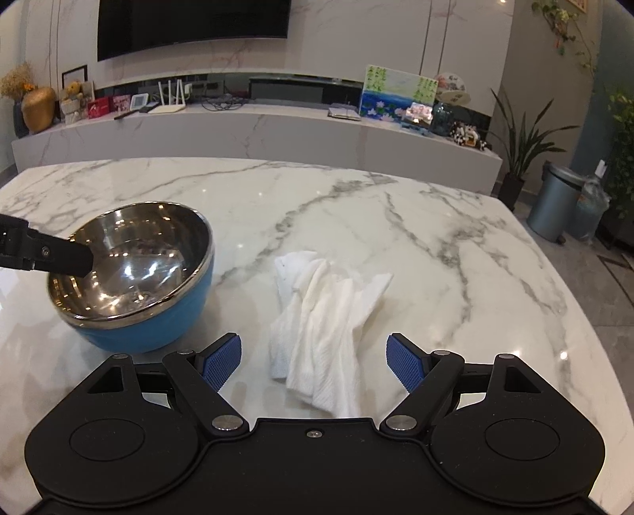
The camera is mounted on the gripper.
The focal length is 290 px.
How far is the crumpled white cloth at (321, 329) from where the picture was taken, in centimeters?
20 centimeters
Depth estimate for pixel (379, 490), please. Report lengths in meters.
0.04 meters
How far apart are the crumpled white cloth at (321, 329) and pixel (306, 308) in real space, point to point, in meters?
0.02 meters
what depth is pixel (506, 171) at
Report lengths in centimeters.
144 centimeters
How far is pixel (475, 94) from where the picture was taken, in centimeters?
126 centimeters
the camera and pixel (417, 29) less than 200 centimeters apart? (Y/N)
Y
